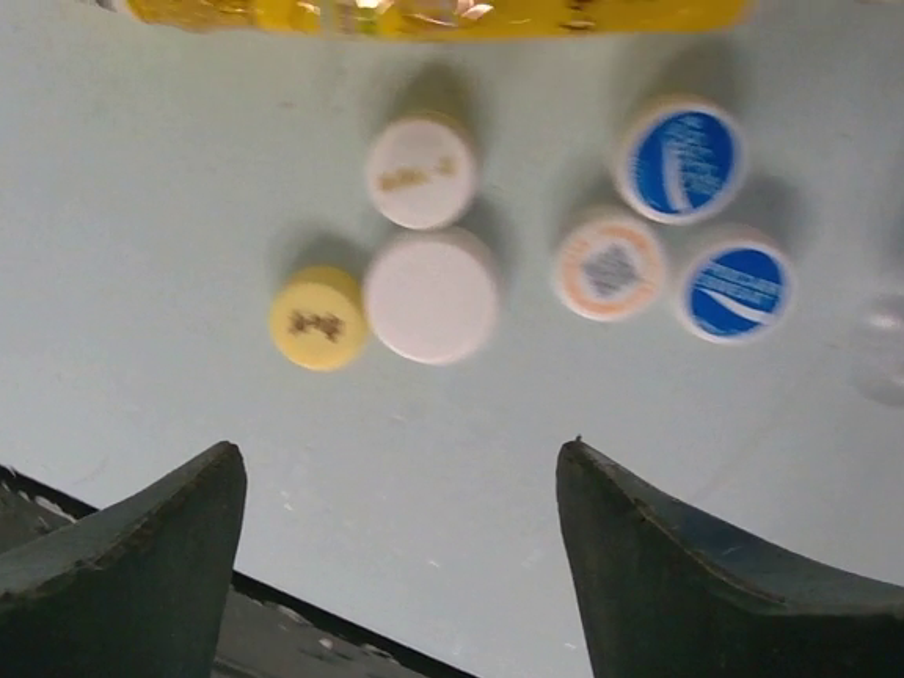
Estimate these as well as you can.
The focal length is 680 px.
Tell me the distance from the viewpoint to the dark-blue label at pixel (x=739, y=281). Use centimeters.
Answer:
17.3 cm
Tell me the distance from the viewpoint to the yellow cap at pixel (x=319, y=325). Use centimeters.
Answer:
20.0 cm
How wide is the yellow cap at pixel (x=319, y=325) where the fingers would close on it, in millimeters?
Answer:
28 mm
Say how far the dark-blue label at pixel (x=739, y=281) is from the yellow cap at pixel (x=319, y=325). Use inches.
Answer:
4.5 in
